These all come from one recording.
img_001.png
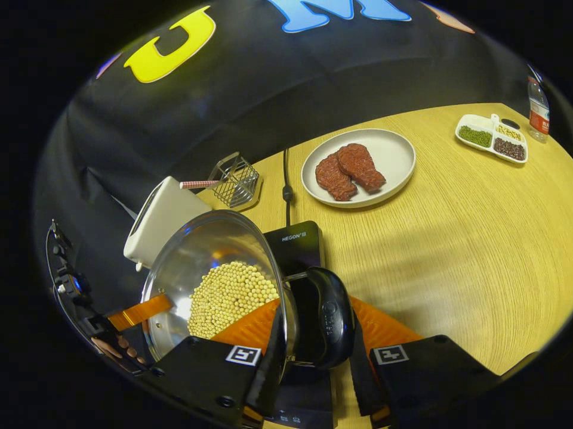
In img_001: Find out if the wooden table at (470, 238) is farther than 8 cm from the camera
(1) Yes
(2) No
1
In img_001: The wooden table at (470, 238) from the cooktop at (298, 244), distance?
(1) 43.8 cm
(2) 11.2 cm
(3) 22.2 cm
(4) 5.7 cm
3
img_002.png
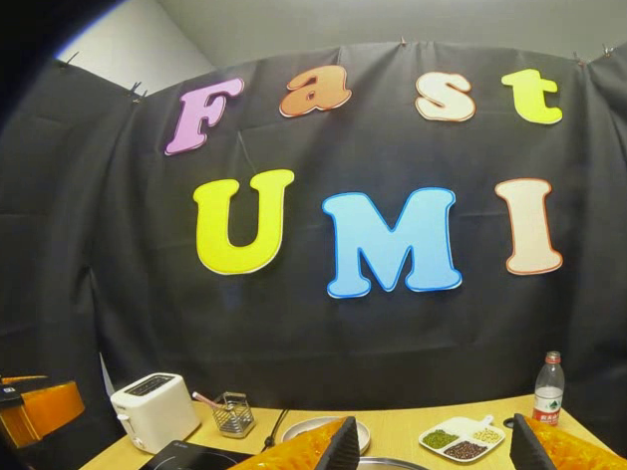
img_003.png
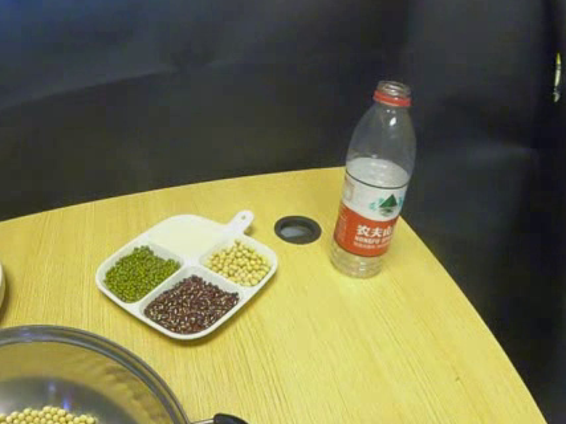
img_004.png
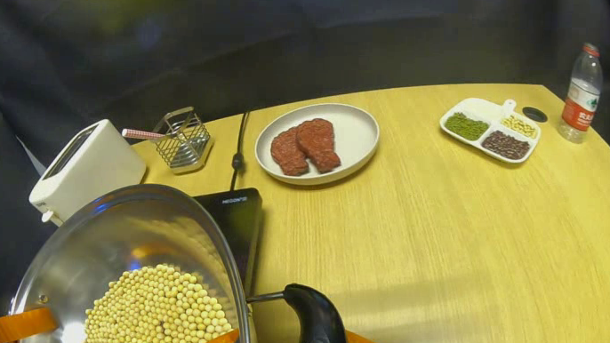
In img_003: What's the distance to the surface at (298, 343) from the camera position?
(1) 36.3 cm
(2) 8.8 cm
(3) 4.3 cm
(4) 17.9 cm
1
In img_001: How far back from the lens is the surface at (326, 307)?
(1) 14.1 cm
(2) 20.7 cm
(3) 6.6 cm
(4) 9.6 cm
4
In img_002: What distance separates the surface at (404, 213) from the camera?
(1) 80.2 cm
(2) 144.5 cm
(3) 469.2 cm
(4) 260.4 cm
1
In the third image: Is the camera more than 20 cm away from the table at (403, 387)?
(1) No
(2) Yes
2
